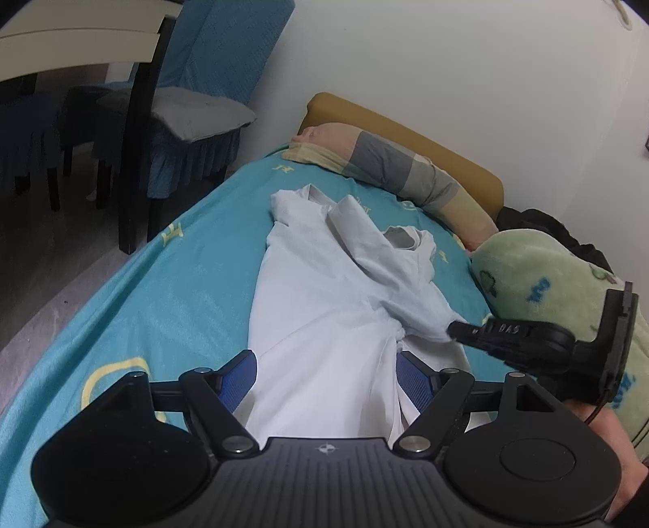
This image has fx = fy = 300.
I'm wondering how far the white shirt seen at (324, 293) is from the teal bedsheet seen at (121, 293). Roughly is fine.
20 centimeters

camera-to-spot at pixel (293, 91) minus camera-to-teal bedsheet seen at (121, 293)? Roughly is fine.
81 centimeters

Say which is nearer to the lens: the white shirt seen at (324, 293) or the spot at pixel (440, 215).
the white shirt seen at (324, 293)

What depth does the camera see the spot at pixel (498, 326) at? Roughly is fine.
22 centimeters

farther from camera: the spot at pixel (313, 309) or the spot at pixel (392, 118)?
the spot at pixel (392, 118)

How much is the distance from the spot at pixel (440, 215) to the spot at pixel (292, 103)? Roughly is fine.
76 centimeters

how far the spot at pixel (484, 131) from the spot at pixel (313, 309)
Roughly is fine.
115 centimeters

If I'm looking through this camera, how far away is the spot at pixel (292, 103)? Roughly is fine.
107 centimeters

